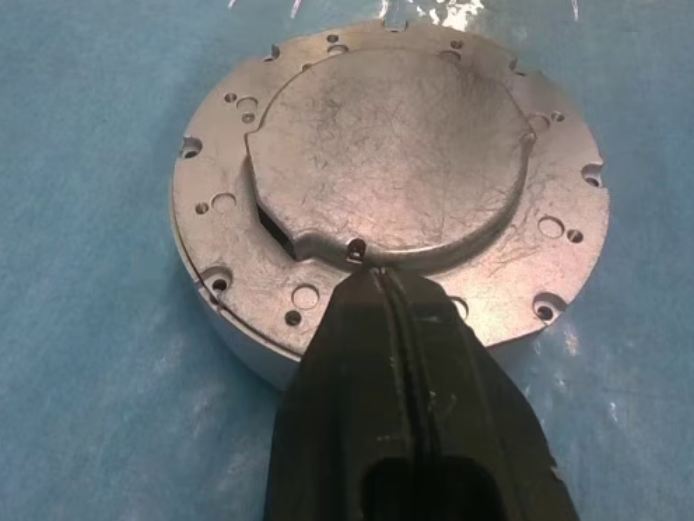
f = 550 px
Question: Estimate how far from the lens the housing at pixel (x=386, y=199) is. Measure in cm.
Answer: 11.1 centimetres

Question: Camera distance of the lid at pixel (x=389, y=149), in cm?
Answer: 11.7 centimetres

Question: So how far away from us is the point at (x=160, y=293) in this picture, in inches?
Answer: 5.5 inches

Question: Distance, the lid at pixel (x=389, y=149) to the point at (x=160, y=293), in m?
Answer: 0.069 metres

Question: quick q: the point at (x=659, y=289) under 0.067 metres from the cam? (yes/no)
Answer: no

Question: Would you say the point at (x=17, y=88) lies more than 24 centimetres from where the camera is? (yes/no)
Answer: no

